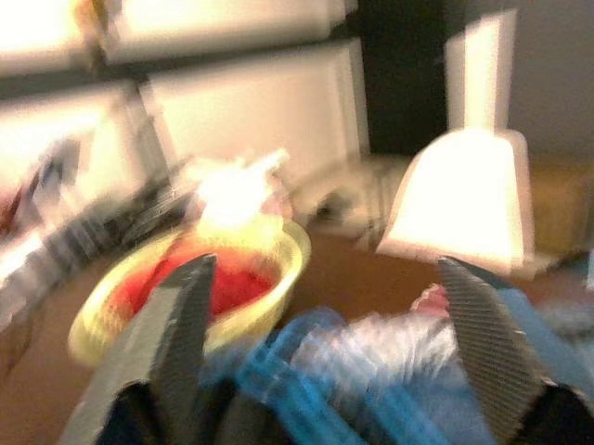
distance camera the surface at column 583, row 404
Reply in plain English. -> Along the camera's viewing axis, the surface at column 583, row 404 is 62 millimeters out.
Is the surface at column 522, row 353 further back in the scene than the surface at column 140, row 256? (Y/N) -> N
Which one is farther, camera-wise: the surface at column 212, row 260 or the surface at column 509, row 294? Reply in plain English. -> Ranking the surface at column 212, row 260 and the surface at column 509, row 294 by depth, the farther comes out as the surface at column 212, row 260.
